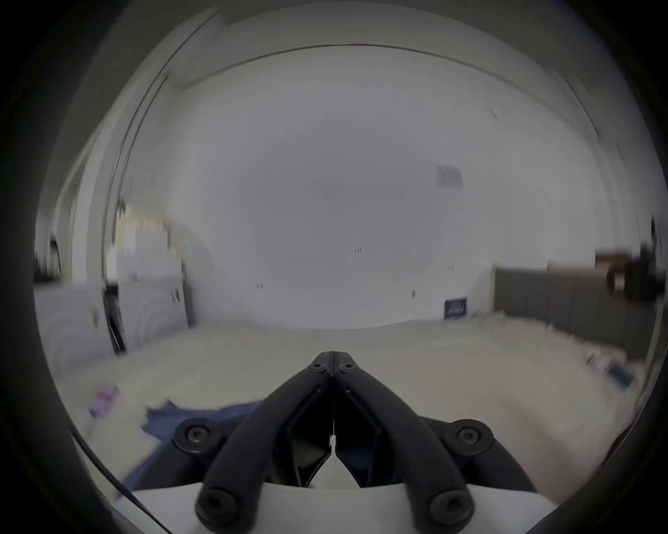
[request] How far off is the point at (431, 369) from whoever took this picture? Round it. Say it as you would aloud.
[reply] Fifty-six centimetres.
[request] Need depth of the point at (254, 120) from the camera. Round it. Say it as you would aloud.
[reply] One hundred twenty centimetres.
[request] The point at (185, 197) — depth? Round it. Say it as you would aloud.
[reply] One hundred twenty-six centimetres.
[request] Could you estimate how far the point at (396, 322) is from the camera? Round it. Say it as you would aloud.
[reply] One hundred sixteen centimetres.
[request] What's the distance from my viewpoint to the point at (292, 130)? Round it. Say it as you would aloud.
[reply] One hundred nineteen centimetres.
